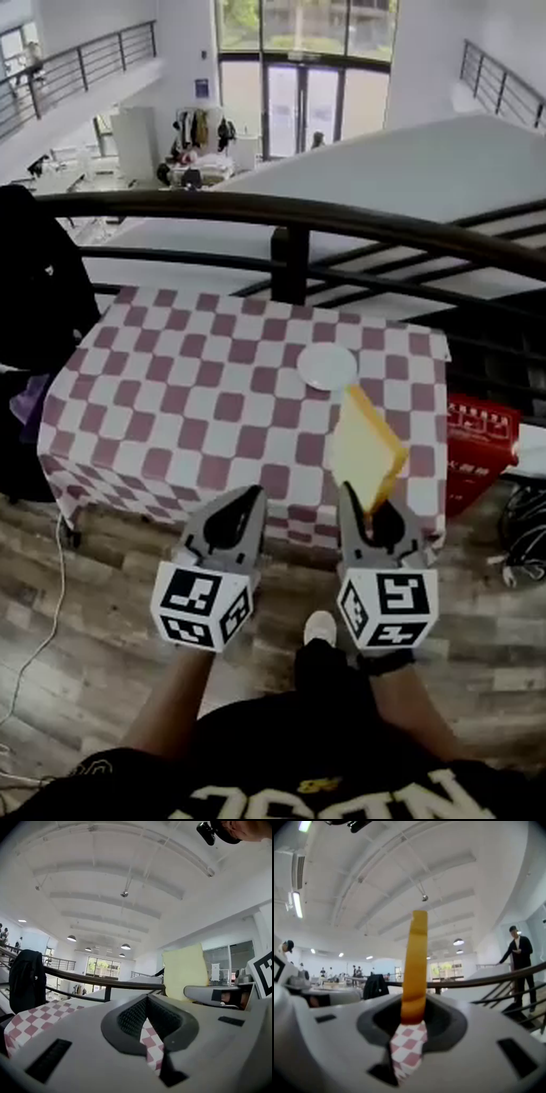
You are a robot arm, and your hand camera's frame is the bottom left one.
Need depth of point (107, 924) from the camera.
About 4.20 meters.
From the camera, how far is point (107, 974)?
About 6.39 meters.
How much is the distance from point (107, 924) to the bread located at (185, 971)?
About 4.75 meters.
